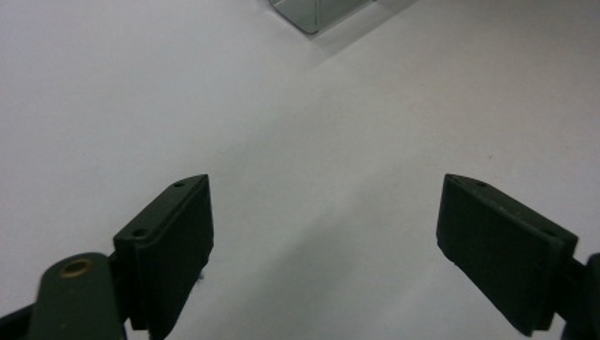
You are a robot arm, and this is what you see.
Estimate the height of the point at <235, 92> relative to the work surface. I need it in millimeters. It's 0 mm up.
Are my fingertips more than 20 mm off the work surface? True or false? true
